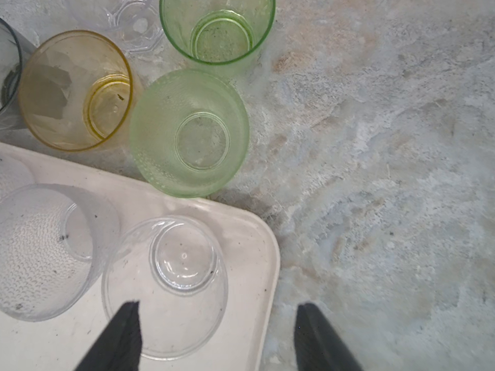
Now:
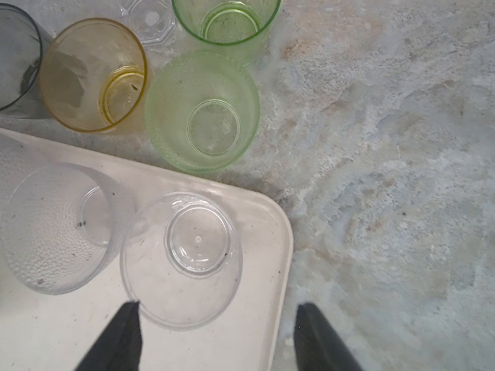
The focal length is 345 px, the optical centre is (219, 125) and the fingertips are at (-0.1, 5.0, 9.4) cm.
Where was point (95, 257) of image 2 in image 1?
[78, 273]
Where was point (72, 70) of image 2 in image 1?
[54, 81]
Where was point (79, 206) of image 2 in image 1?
[61, 220]
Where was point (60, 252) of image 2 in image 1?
[41, 270]
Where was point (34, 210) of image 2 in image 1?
[13, 228]
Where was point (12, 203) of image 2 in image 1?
out of view
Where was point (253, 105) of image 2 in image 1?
[243, 124]
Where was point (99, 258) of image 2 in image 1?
[82, 276]
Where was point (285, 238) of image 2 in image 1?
[272, 256]
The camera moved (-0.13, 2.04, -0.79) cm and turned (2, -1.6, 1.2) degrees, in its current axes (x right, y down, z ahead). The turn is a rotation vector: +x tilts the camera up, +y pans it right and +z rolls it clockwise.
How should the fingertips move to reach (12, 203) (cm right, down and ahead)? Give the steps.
Match in image 1: out of view, so can't triangulate
Depth by eye ≈ 21.3 cm
Right of the camera ≈ -12.7 cm
Down from the camera ≈ 4.5 cm
From the fingertips = (right, down, depth) − fingertips = (-12.7, 4.5, 21.3) − (-0.1, 5.0, 9.4) = (-12.6, -0.5, 11.9) cm
Between the fingers? no
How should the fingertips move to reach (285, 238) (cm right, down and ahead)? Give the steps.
Match in image 1: (272, 256)
Lens distortion: small
With the camera's turn undone = (272, 256) rotated by (-2, 1.6, -1.2) degrees = (286, 269)
Parallax in y = 269 − 238 = 31 px
Pixels from centre = 269 − 125 = 144 px
Depth = (focal length × move down − pixels from centre × move ahead) ÷ parallax = (345 × 2.04 − 144 × (-0.79)) ÷ 31 = (703.8 − (-113.76)) ÷ 31 = 817.56 ÷ 31 = 26.4 cm
Right of the camera ≈ 5.1 cm
Down from the camera ≈ 8.1 cm
From the fingertips = (right, down, depth) − fingertips = (5.1, 8.1, 26.4) − (-0.1, 5.0, 9.4) = (5.2, 3.1, 17.0) cm
Between the fingers? no
